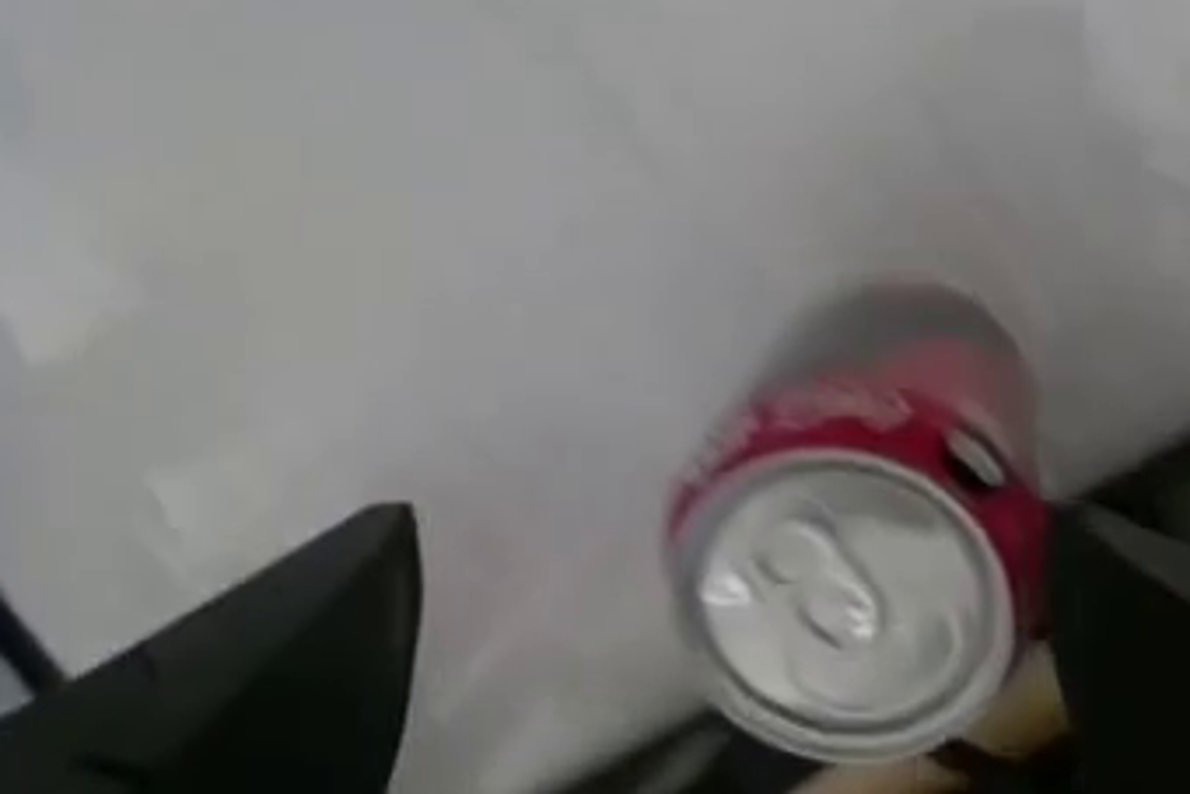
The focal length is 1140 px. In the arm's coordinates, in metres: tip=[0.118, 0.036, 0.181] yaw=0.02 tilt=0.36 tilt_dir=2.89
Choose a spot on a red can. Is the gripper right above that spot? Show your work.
Red can: at (866, 568)
Where the gripper would land: (941, 266)
Error right in the picture: about 0.002 m
Error up in the picture: about -0.029 m
Picture right, in the arm's axes = (cos(yaw), sin(yaw)) = (cos(0.02), sin(0.02)) = (1.000, 0.020)
Picture up, in the arm's axes = (-sin(yaw), cos(yaw)) = (-0.020, 1.000)
Move = error right * picture right + error up * picture up = 0.002 * (1.000, 0.020) + (-0.029) * (-0.020, 1.000) = (0.003, -0.029) m
Target = tip + move = (0.118, 0.036) + (0.003, -0.029) = (0.121, 0.007) m
Distance to move = sqrt(0.003^2 + (-0.029)^2) = 0.029 m
Lined up (within 0.02 m)? 0.029 >= 0.02, so no
